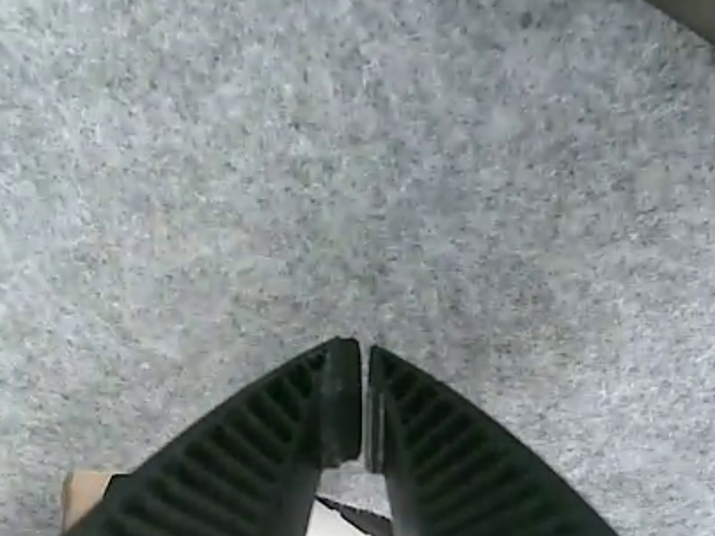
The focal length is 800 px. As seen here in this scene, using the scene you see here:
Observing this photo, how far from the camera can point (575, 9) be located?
0.160 meters

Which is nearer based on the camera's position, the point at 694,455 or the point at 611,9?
the point at 611,9

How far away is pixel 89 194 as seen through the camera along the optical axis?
204 mm

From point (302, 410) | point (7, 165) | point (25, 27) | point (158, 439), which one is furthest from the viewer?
point (158, 439)

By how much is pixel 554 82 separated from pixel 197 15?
7.8 cm

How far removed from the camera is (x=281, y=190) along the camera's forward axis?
195mm

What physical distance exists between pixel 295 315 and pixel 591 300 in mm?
78

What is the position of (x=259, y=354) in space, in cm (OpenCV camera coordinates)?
(-2.7, 2.4, 22.5)

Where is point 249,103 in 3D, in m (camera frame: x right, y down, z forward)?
(-0.025, -0.037, 0.183)

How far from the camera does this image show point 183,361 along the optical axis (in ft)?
0.757

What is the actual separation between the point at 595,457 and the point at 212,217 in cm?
12.8

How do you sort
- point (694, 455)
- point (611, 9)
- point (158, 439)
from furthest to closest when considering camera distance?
point (158, 439), point (694, 455), point (611, 9)

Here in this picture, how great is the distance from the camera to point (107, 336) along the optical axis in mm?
230

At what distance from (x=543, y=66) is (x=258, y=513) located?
0.113 metres

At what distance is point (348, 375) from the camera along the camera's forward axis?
0.127 metres

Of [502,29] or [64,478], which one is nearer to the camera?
[502,29]

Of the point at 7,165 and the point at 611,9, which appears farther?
the point at 7,165

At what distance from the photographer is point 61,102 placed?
0.190 metres

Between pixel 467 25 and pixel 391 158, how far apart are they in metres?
0.036

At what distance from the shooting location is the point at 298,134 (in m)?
0.186

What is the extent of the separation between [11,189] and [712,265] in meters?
0.175

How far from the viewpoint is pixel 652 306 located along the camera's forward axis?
20.0 centimetres

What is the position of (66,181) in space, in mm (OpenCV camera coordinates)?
(-71, -21, 203)
